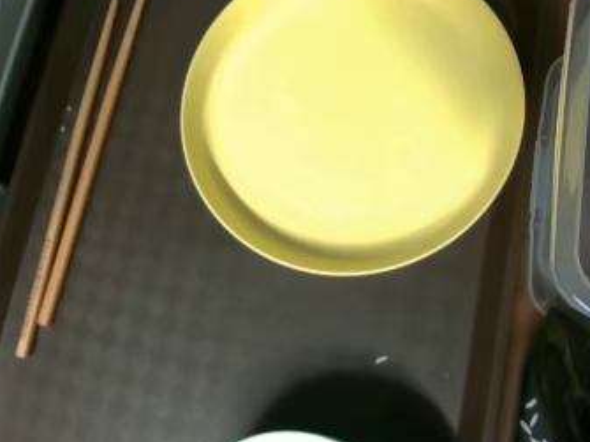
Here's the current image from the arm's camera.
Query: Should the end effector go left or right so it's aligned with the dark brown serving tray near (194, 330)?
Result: Left
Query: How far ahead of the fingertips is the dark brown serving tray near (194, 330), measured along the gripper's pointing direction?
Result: 7.1 in
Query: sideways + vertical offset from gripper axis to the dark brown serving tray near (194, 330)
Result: Left 1.2 in; down 6.3 in
